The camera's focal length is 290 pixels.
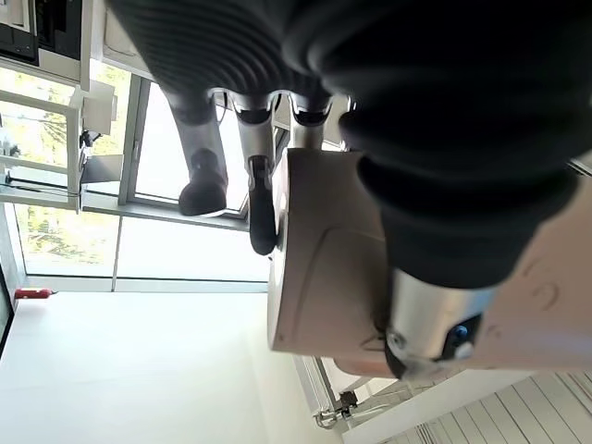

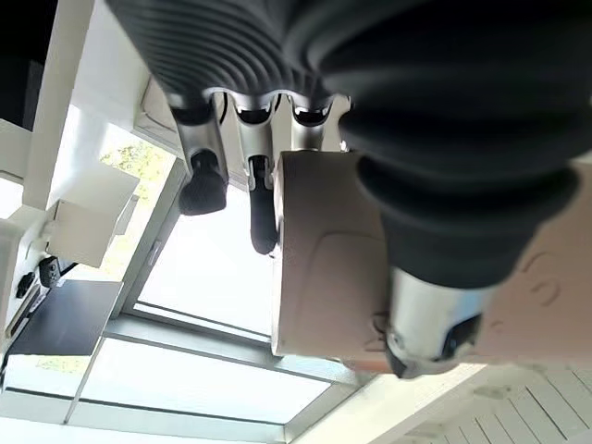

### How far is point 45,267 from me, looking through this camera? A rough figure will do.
81 centimeters.

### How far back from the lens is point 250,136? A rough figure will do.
12 centimeters.

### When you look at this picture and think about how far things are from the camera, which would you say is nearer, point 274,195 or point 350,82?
Point 350,82.

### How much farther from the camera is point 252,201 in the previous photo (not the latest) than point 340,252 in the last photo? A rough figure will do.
4 centimeters.

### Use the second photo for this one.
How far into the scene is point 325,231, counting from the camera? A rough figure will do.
9 centimeters.

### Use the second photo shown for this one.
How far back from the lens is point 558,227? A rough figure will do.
9 centimeters.

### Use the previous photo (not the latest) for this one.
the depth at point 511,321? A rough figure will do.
10 centimeters.

